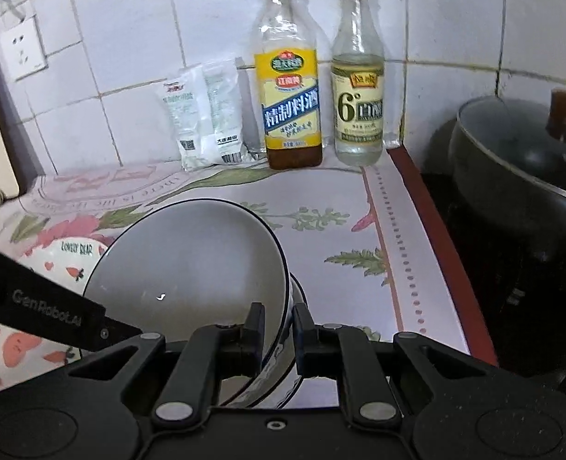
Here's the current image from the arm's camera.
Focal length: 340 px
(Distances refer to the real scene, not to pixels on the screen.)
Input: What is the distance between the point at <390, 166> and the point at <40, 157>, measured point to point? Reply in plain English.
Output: I'd say 60.1 centimetres.
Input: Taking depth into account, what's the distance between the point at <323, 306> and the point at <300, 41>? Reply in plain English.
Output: It's about 29.4 centimetres.
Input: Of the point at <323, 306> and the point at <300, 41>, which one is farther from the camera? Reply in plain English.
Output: The more distant is the point at <300, 41>.
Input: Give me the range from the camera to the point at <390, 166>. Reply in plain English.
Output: 44.0 centimetres, roughly.
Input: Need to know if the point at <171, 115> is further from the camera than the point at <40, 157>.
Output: no
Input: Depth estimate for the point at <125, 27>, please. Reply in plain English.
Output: Approximately 38.0 centimetres.
